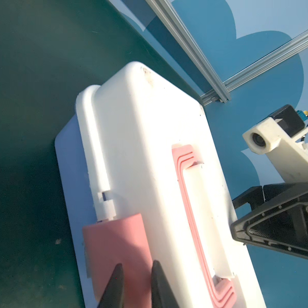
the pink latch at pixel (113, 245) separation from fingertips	0.6 in
